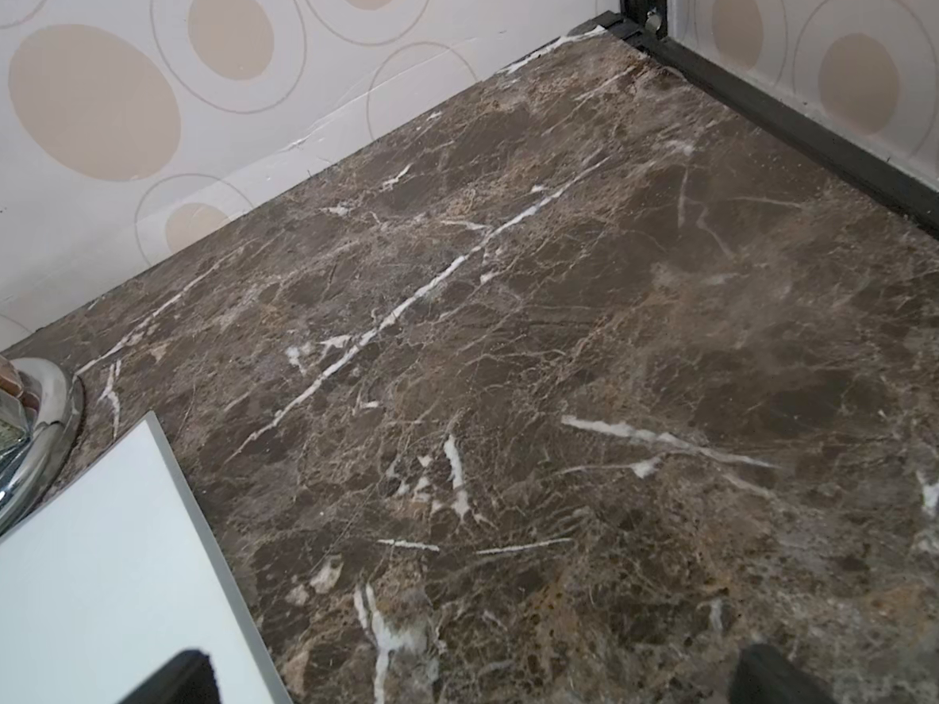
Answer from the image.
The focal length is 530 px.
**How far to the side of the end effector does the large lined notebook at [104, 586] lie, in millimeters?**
It comes to 185 mm to the left.

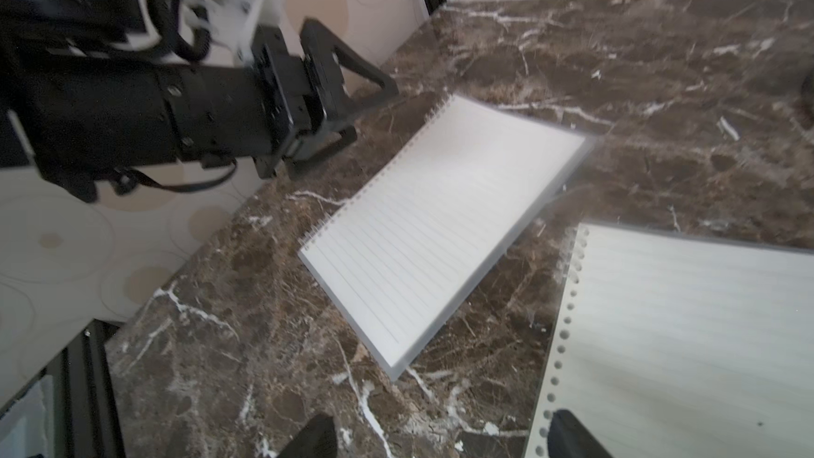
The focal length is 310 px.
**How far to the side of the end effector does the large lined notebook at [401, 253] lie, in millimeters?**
It comes to 39 mm to the left.

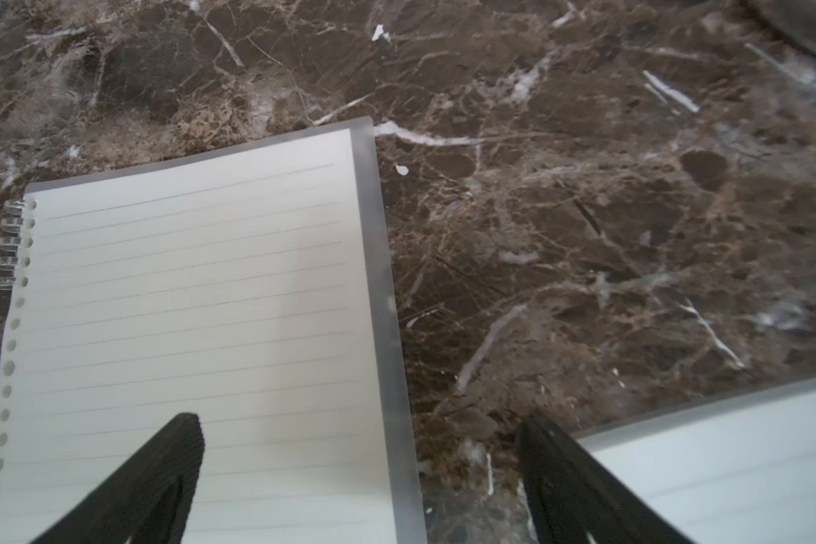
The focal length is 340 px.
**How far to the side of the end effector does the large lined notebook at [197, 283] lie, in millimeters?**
It comes to 75 mm to the left.

